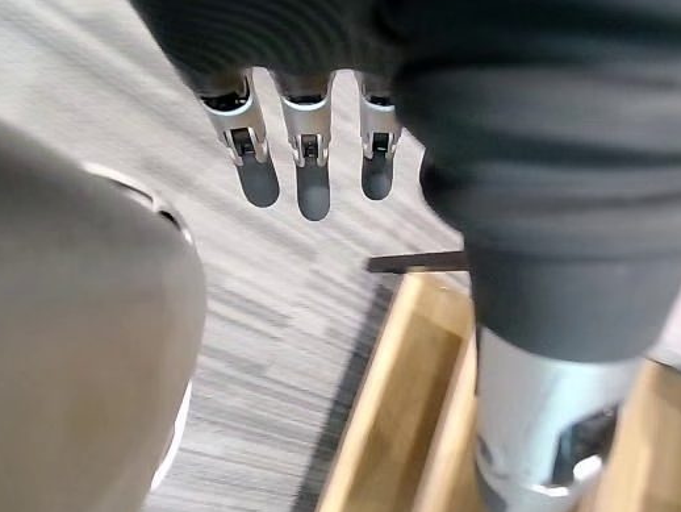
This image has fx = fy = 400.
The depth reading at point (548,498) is 7.5 centimetres.
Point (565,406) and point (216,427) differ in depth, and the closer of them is point (565,406).
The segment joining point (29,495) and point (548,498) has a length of 13.2 centimetres.
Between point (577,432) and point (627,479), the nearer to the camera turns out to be point (577,432).
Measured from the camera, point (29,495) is 10.7 centimetres away.
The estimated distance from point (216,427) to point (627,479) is 45.6 centimetres.
